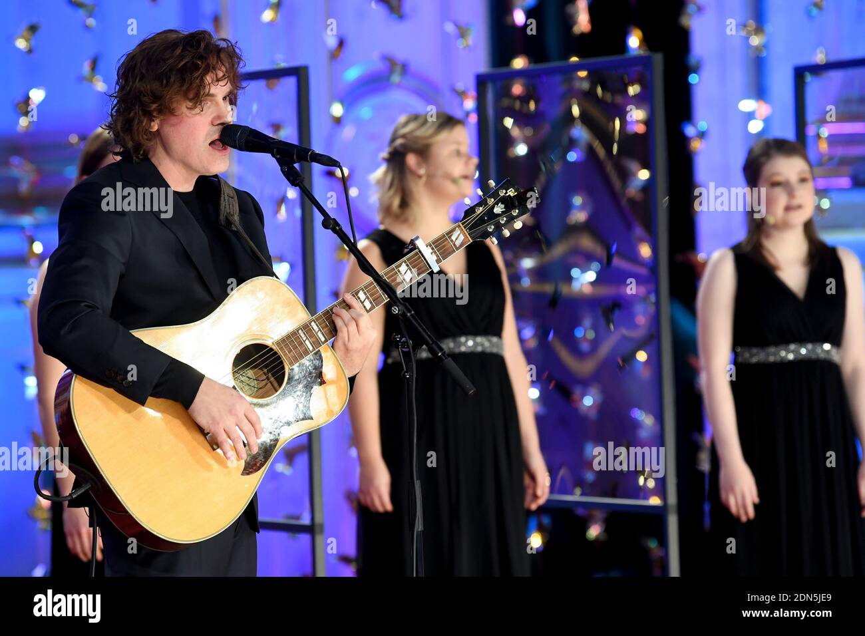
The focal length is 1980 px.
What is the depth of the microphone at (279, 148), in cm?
465.2
